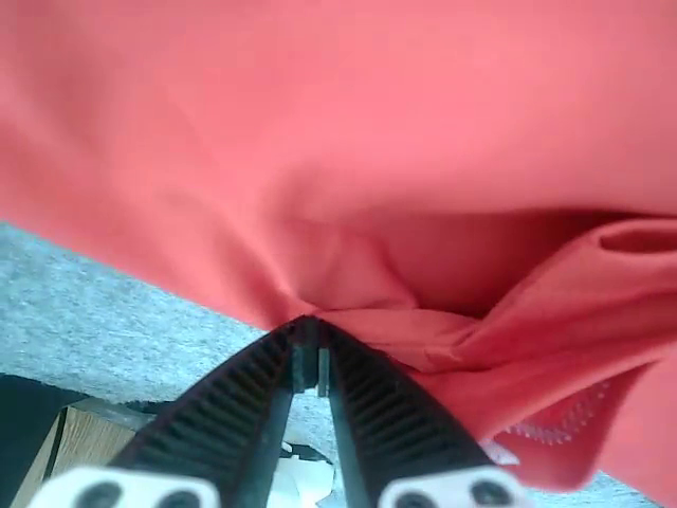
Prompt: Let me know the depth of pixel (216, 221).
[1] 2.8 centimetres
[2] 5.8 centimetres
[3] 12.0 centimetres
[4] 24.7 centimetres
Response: 3

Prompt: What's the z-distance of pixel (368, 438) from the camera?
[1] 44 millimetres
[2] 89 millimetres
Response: 2

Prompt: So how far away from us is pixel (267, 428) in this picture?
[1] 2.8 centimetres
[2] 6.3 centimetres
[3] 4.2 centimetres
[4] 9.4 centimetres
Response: 4

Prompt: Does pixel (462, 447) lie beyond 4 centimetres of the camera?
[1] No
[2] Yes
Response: 2

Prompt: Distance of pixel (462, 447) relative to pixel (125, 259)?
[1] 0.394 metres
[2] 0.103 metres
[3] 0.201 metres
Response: 2

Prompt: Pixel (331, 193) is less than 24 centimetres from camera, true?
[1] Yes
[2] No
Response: 1

